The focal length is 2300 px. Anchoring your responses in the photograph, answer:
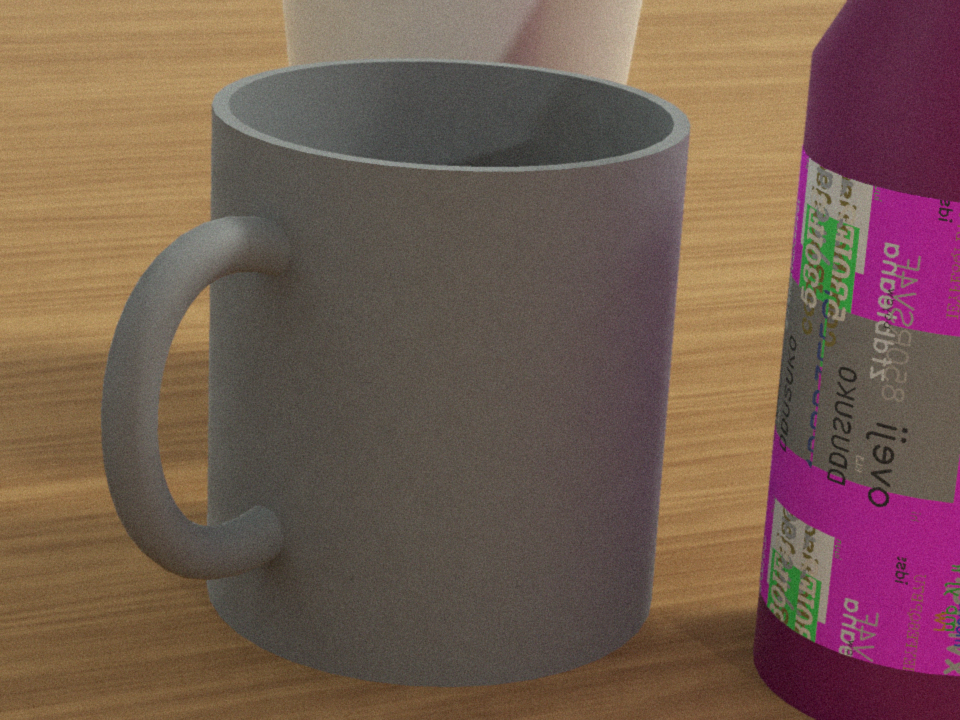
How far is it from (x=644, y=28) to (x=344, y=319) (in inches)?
25.53

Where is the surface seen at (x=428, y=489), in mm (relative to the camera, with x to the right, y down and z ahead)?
(-9, 23, 414)

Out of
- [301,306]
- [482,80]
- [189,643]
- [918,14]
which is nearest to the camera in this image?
[918,14]

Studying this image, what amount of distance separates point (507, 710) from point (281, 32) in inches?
23.88

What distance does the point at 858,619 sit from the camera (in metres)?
0.412

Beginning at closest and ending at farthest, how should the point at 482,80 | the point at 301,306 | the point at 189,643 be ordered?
the point at 301,306 < the point at 189,643 < the point at 482,80

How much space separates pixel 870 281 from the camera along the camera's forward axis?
0.394m

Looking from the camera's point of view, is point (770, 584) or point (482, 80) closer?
point (770, 584)

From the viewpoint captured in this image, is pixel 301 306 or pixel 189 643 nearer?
pixel 301 306

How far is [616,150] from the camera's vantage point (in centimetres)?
46.6

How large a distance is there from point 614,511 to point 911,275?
7.8 cm

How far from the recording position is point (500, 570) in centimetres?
42.2

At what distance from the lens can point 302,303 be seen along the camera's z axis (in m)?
0.410

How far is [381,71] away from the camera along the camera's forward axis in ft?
1.558

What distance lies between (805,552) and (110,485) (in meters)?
0.125

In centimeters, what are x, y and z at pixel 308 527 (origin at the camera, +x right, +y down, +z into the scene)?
(-3.2, 3.1, 42.4)

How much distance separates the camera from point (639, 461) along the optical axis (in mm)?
436

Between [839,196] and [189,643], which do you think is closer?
[839,196]

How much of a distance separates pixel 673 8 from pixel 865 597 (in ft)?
2.308

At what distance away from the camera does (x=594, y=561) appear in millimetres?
432

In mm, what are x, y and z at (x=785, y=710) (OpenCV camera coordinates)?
(56, 65, 426)

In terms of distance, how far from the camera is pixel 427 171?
0.395 metres

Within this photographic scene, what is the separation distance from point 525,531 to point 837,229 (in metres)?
0.079
